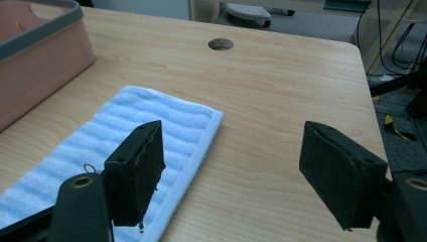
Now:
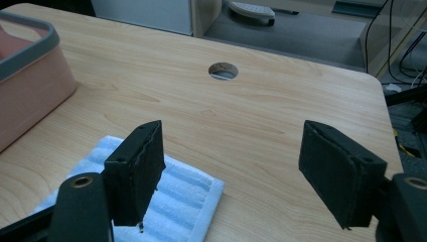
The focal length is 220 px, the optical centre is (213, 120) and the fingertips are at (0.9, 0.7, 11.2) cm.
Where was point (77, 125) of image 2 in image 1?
[97, 85]
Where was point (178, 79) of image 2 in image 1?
[182, 51]
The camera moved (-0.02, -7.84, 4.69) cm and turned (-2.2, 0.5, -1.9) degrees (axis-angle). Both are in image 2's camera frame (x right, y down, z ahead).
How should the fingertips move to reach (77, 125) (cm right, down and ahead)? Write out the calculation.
Same point in image 1: (97, 85)
Lens distortion: small
Without the rotation = (97, 85) rotated by (2.2, -0.5, 1.9) degrees = (95, 72)
Disparity in y = 72 - 125 = -53 px
Pixels from centre = 72 - 120 = -48 px
Depth = (focal length * move down - pixels from centre * move ahead) / disparity = (220 * (-7.84) - (-48) * 4.69) / (-53) = (-1724.8 - (-225.12)) / (-53) = -1499.68 / (-53) = 28.3 cm
Right of the camera: about -17.7 cm
Down from the camera: about 0.6 cm
From the fingertips = (right, down, depth) - fingertips = (-17.7, 0.6, 28.3) - (0.9, 0.7, 11.2) = (-18.6, -0.1, 17.1) cm
Would the fingertips close on that exact spot? no
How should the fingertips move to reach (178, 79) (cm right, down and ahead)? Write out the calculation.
Same point in image 1: (182, 51)
Lens distortion: small
Without the rotation = (182, 51) rotated by (2.2, -0.5, 1.9) degrees = (182, 40)
Disparity in y = 40 - 79 = -39 px
Pixels from centre = 40 - 120 = -80 px
Depth = (focal length * move down - pixels from centre * move ahead) / disparity = (220 * (-7.84) - (-80) * 4.69) / (-39) = (-1724.8 - (-375.2)) / (-39) = -1349.6 / (-39) = 34.6 cm
Right of the camera = (x - centre x) * depth / focal length = (178 - 213) * 34.6 / 220 = -5.5 cm
Down from the camera = (y - centre y) * depth / focal length = (79 - 120) * 34.6 / 220 = -6.4 cm
From the fingertips = (right, down, depth) - fingertips = (-5.5, -6.4, 34.6) - (0.9, 0.7, 11.2) = (-6.4, -7.1, 23.4) cm
Would the fingertips close on that exact spot? no
